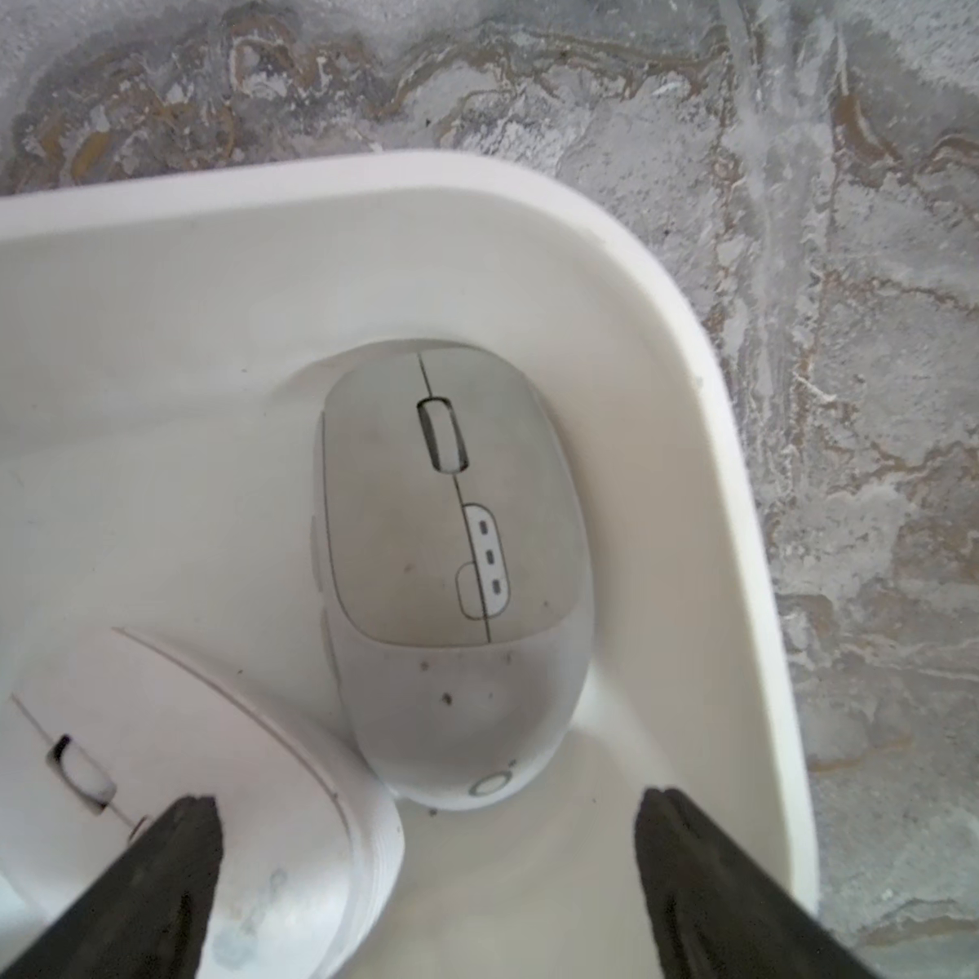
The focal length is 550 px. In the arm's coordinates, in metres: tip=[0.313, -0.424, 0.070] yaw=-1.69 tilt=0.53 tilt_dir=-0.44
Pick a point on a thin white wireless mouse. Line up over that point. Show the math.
Thin white wireless mouse: pixel (124, 728)
Going straight down, the gripper lands at: (414, 768)
Gap right in the picture ~ -0.060 m
Gap up in the picture ~ 0.005 m
Picture right, in the arm's axes = (cos(yaw), sin(yaw)) = (cos(-1.69), sin(-1.69)) = (-0.119, -0.993)
Picture up, in the arm's axes = (-sin(yaw), cos(yaw)) = (0.993, -0.119)
Move = gap right * picture right + gap up * picture up = -0.060 * (-0.119, -0.993) + 0.005 * (0.993, -0.119) = (0.012, 0.059) m
Goal = tip + move = (0.313, -0.424) + (0.012, 0.059) = (0.325, -0.365) m
Distance to move = sqrt(0.012**2 + 0.059**2) = 0.060 m
Lined up to begin with (within 0.02 m)? 0.060 >= 0.02, so no
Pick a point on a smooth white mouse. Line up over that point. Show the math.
Smooth white mouse: pixel (450, 542)
Going straight down, the gripper lands at: (414, 768)
Gap right in the picture ~ 0.008 m
Gap up in the picture ~ 0.042 m
Picture right, in the arm's axes = (cos(yaw), sin(yaw)) = (cos(-1.69), sin(-1.69)) = (-0.119, -0.993)
Picture up, in the arm's axes = (-sin(yaw), cos(yaw)) = (0.993, -0.119)
Move = gap right * picture right + gap up * picture up = 0.008 * (-0.119, -0.993) + 0.042 * (0.993, -0.119) = (0.041, -0.013) m
Goal = tip + move = (0.313, -0.424) + (0.041, -0.013) = (0.354, -0.437) m
Distance to move = sqrt(0.041**2 + (-0.013)**2) = 0.043 m
Lined up to begin with (within 0.02 m)? 0.043 >= 0.02, so no
